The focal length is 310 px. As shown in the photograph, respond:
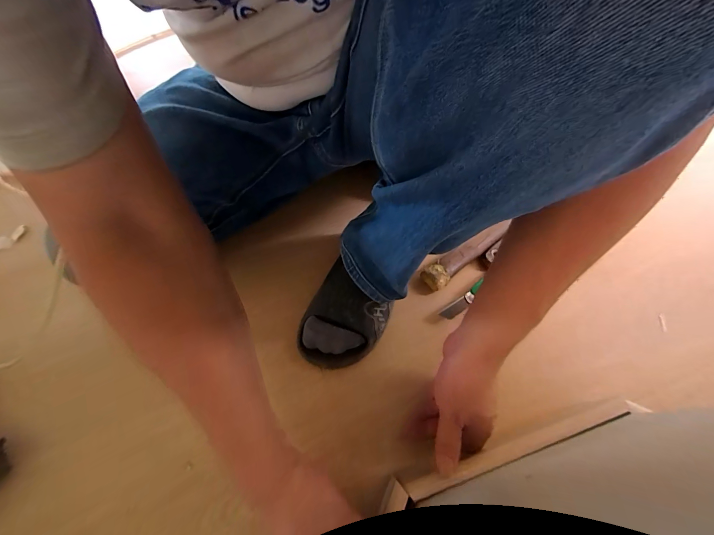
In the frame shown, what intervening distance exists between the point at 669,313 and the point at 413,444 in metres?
0.435

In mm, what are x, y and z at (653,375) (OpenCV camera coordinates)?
(397, 145, 417)

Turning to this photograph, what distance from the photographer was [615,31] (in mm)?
83

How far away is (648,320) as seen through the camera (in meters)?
0.463

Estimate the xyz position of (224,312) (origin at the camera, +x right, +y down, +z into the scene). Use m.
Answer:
(-0.118, 0.040, 0.275)

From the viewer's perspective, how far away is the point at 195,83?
1.270ft

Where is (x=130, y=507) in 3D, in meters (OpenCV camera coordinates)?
(-0.258, 0.273, 0.352)

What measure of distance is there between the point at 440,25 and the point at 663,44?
0.070m

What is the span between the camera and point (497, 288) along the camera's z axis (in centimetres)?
29.2

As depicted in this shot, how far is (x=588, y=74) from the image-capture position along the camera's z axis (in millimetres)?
94

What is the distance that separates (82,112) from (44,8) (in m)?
0.047

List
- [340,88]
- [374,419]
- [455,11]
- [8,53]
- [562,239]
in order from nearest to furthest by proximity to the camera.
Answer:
[455,11], [8,53], [562,239], [340,88], [374,419]

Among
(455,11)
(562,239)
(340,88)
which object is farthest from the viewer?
(340,88)

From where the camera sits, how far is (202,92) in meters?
0.381

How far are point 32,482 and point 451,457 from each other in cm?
51.5

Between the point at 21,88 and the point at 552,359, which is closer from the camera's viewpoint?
the point at 21,88

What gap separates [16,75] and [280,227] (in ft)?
1.191

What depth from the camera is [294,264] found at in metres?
0.502

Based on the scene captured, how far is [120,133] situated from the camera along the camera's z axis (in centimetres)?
20.4

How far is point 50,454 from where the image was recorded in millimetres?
410

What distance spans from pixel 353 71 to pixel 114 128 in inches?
7.06

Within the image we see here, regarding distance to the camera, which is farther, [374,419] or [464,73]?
[374,419]
